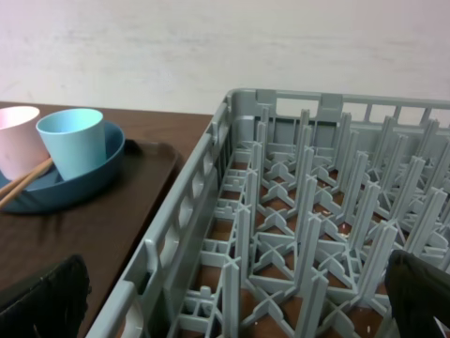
Listing the light blue cup near [75, 162] and the pinkish-white cup near [4, 128] by position from left to right, someone accidentally reversed the order. Which ended up last, the pinkish-white cup near [4, 128] or the light blue cup near [75, 162]?

the pinkish-white cup

Switching this landscape shot to portrait by rotating it 90 degrees to the right, is the pinkish-white cup near [4, 128] above or below the light blue cup near [75, 162]?

above

Panning which way, right or left, would be a mistake if you want the blue plate near [52, 193] centred in the shot?

right

